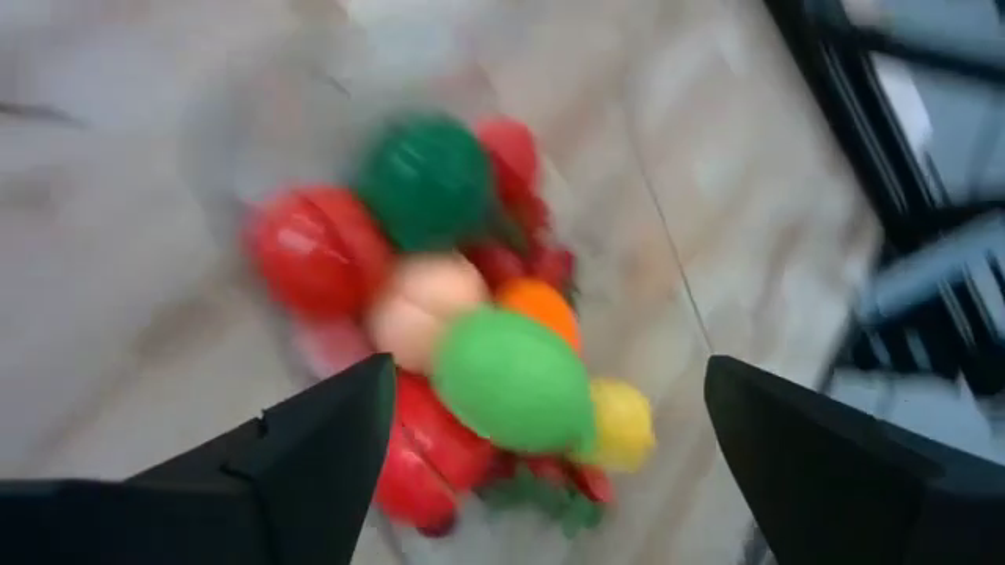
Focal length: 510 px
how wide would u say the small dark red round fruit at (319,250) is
Measured across, the small dark red round fruit at (319,250) comes to 4.6 centimetres.
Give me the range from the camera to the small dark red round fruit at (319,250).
The distance between the lens and the small dark red round fruit at (319,250) is 18.9 centimetres.
